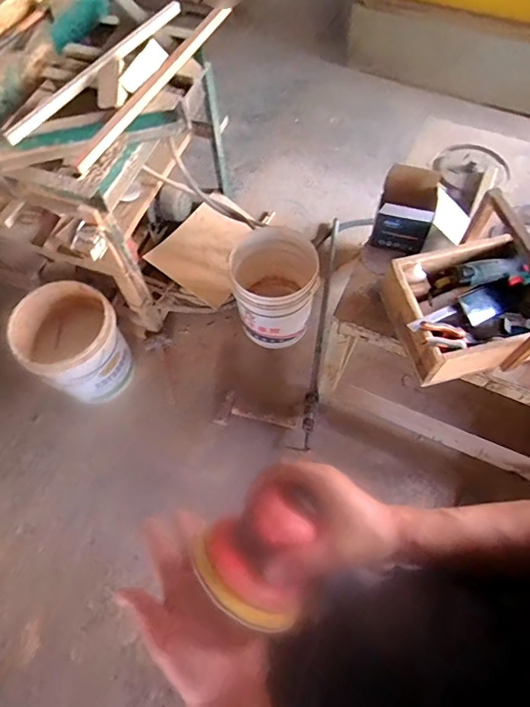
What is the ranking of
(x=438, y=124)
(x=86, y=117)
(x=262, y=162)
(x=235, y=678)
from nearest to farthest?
(x=235, y=678)
(x=86, y=117)
(x=438, y=124)
(x=262, y=162)

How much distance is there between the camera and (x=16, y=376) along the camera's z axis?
1591 mm

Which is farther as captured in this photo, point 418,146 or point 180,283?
point 180,283

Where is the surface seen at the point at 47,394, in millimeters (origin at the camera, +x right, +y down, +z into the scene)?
(-777, 147, 1573)

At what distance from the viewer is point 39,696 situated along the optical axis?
1.222m

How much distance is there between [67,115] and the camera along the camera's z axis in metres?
1.117

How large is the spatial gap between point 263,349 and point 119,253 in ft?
2.176

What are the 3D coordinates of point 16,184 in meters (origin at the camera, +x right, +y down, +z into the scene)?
(-0.657, -0.447, 1.164)

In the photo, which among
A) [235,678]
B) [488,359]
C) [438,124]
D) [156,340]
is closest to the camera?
[235,678]

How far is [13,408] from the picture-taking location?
62.08 inches

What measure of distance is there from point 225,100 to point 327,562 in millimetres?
2185

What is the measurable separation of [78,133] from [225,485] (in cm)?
115.3

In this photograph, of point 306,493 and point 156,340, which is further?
point 156,340

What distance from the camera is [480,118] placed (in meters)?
2.310

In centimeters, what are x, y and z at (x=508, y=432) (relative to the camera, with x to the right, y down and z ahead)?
(87.1, 28.4, 157.6)

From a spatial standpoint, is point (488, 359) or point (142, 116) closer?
point (488, 359)

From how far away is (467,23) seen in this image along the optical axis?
1909mm

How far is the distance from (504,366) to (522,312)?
0.146 metres

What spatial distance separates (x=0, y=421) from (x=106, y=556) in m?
0.633

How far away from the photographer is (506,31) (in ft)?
6.143

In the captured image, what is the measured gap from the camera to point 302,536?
37.4 cm

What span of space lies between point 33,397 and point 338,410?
108.8 cm

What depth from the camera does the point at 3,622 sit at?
51.78 inches
